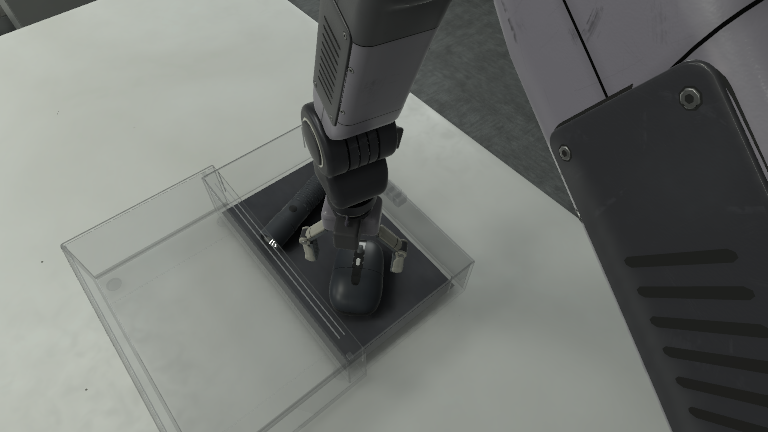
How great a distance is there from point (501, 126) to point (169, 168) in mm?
1561

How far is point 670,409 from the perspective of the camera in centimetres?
11.3

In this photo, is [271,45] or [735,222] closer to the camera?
[735,222]

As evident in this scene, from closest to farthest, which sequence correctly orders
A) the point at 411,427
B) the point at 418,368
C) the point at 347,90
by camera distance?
the point at 347,90, the point at 411,427, the point at 418,368

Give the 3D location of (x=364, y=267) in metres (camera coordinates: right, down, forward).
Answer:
(-0.023, 0.060, 0.573)

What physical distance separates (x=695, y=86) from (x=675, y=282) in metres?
0.040

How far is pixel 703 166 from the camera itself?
3.26 inches

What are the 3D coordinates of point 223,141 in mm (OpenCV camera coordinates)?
(-243, -113, 743)

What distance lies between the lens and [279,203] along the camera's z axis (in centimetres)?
66.7

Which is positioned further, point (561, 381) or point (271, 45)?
point (271, 45)

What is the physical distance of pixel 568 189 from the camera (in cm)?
11.8

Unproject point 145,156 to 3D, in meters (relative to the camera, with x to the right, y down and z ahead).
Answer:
(-0.351, -0.088, 0.722)

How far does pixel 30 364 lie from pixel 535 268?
0.602 meters

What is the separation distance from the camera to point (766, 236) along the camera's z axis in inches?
3.05

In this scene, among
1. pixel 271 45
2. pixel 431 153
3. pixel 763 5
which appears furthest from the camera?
pixel 271 45

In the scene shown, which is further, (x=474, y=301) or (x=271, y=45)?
(x=271, y=45)

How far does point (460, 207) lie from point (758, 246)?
0.606 m

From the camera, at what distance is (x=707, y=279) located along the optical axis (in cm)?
9.0

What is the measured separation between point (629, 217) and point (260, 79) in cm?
80.2

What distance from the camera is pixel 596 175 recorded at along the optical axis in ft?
0.350

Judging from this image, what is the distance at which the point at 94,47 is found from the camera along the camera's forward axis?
86.3 centimetres

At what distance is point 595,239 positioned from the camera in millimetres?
115

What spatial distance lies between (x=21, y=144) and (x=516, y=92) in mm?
1853
